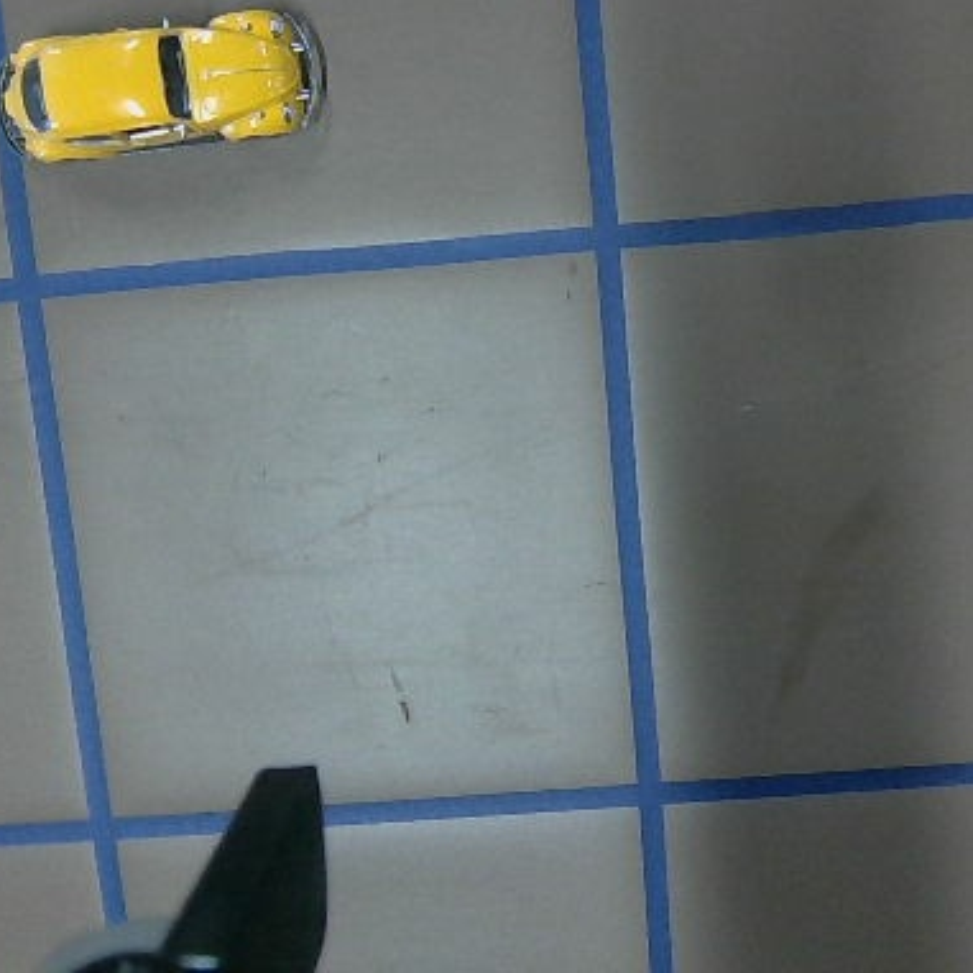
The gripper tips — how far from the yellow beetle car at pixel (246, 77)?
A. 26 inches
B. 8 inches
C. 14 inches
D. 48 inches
C
